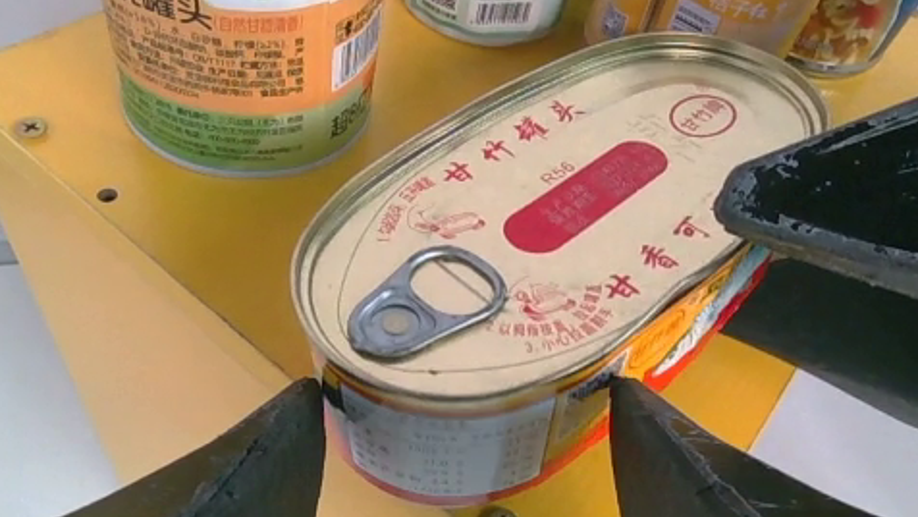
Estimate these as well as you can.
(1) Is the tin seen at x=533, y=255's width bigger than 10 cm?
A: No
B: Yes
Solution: A
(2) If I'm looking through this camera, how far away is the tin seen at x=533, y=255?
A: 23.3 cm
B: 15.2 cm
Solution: B
